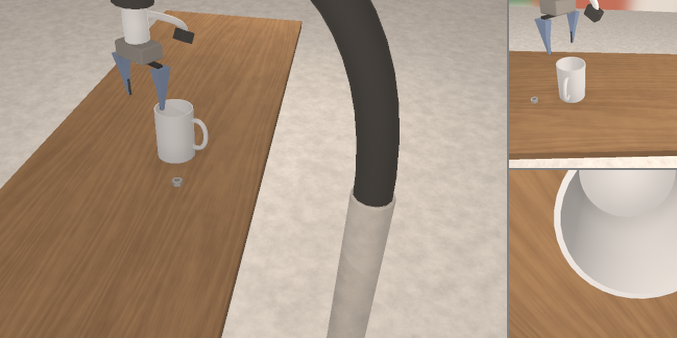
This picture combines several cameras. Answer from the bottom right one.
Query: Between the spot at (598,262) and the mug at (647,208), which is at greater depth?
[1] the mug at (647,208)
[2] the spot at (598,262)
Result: [1] the mug at (647,208)
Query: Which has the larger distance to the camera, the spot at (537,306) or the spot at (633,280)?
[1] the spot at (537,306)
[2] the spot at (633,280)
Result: [1] the spot at (537,306)
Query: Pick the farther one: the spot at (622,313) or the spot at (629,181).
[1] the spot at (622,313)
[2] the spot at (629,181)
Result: [1] the spot at (622,313)
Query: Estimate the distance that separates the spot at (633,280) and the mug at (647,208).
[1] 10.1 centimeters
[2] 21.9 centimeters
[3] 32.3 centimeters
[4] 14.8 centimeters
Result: [1] 10.1 centimeters
